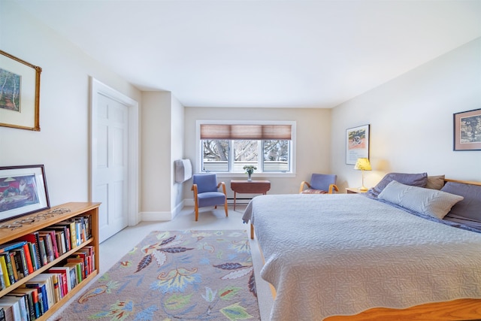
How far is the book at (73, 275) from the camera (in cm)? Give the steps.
Opposite edges: (67, 263), (74, 286)
Real span ≈ 20.5 cm
Apparent span = √((74 − 67)² + (286 − 263)²) = 24 px
Focal length ≈ 190 px
Depth = focal length × real span ÷ apparent span = 190 × 20.5 ÷ 24 = 162.3 cm
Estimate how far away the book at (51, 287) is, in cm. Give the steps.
Opposite edges: (43, 273), (51, 305)
Real span ≈ 24.5 cm
Apparent span = √((51 − 43)² + (305 − 273)²) = 33 px
Depth = focal length × real span ÷ apparent span = 190 × 24.5 ÷ 33 = 141.1 cm
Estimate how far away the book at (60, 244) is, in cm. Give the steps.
Opposite edges: (59, 231), (63, 254)
Real span ≈ 17.8 cm
Apparent span = √((63 − 59)² + (254 − 231)²) = 23 px
Depth = focal length × real span ÷ apparent span = 190 × 17.8 ÷ 23 = 147.0 cm
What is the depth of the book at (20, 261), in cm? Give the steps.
Opposite edges: (17, 248), (23, 277)
Real span ≈ 17.9 cm
Apparent span = √((23 − 17)² + (277 − 248)²) = 30 px
Depth = focal length × real span ÷ apparent span = 190 × 17.9 ÷ 30 = 113.4 cm
